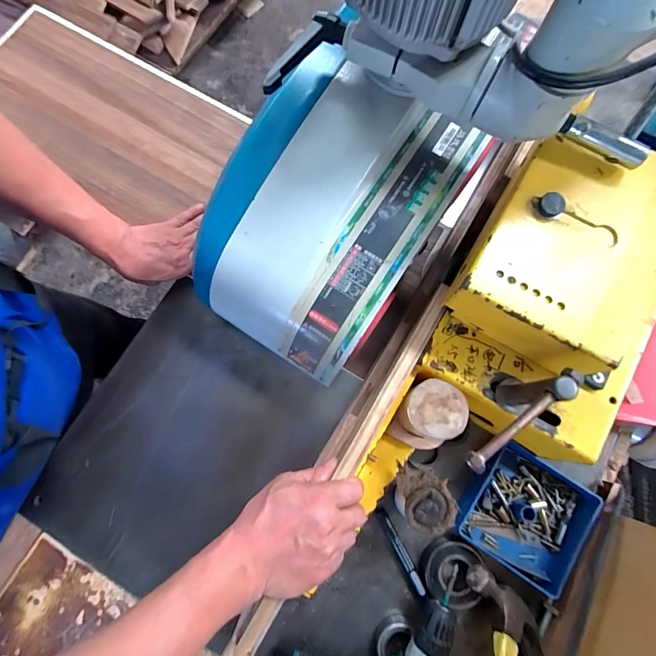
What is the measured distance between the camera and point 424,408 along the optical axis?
39.8 cm

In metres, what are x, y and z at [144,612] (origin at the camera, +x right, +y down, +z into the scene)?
(-0.141, 0.218, 0.281)

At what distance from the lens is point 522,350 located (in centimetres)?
40.1

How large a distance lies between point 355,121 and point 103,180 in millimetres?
427

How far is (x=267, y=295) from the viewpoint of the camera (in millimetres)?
427

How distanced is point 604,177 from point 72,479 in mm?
728

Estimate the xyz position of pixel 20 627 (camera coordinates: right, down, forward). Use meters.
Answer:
(-0.400, 0.390, 0.474)

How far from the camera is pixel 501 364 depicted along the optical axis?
40.9 cm

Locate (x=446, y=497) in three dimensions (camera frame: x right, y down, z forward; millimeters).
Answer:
(132, 190, 420)

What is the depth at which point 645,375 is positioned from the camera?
1.440ft

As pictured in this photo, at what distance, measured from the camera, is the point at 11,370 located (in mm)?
381

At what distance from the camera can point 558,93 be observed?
0.31 m

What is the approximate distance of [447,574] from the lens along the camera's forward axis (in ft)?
1.56

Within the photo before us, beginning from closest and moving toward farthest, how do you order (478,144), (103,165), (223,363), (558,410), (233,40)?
(558,410)
(478,144)
(223,363)
(103,165)
(233,40)

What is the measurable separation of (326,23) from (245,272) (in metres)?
0.27

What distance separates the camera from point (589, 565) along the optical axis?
46.9 cm

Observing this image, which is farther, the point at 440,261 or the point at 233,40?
the point at 233,40

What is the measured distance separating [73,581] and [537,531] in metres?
0.62

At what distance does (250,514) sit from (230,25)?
2022mm

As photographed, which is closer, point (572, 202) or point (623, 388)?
point (572, 202)

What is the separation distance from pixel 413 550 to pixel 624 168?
19.33 inches

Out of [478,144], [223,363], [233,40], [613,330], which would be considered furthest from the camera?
[233,40]

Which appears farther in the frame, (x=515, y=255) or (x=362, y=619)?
(x=362, y=619)
